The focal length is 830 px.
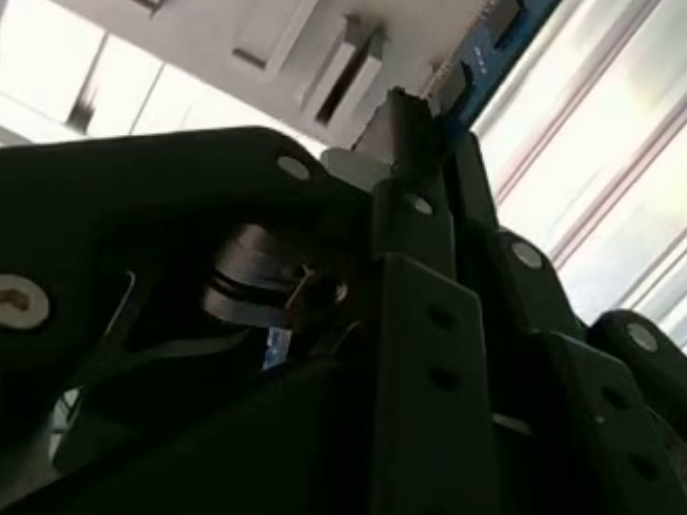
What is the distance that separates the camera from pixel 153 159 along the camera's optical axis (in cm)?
10.4

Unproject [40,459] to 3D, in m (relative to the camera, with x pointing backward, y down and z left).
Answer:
(-0.077, 0.018, 0.028)

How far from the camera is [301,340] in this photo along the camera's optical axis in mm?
114

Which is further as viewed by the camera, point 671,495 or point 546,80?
point 546,80

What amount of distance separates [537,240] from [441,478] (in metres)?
0.277

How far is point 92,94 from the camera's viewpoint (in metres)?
0.322

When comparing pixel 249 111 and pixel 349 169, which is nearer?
pixel 349 169

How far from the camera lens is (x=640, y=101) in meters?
0.304

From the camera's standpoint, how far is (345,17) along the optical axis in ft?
0.943

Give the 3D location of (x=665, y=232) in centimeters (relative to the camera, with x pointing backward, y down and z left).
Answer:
(-33.5, -1.0, -13.2)

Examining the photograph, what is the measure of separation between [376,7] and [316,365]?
0.717 ft

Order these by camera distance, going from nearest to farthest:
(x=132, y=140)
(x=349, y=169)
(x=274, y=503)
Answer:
1. (x=274, y=503)
2. (x=132, y=140)
3. (x=349, y=169)

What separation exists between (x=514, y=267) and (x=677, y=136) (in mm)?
213

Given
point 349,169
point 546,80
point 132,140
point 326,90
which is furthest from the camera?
point 546,80

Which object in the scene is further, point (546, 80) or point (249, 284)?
point (546, 80)

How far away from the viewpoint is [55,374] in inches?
2.91

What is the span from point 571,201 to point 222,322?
244mm

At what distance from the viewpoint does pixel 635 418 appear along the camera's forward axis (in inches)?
3.78

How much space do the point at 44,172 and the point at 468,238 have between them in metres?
0.069

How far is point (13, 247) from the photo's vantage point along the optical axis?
8.2 centimetres

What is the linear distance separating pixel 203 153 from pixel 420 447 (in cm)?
5.2

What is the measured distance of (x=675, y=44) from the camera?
0.291 meters

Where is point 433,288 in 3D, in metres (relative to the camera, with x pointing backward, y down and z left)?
(-0.102, 0.004, -0.011)
